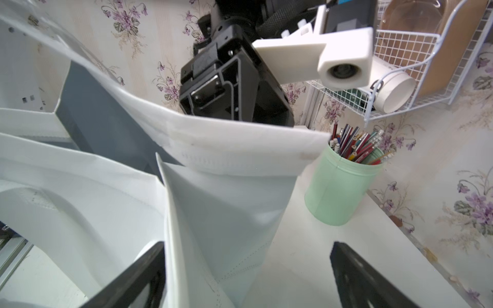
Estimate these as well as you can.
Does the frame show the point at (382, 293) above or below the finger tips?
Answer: The point at (382, 293) appears below the finger tips in the frame.
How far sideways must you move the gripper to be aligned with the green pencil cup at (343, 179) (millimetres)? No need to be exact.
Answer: 168mm right, approximately.
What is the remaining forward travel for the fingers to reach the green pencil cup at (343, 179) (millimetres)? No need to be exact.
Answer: Roughly 197mm.
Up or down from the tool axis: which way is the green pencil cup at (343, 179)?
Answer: It's down.
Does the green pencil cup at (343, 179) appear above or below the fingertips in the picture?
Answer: The green pencil cup at (343, 179) appears above the fingertips in the picture.
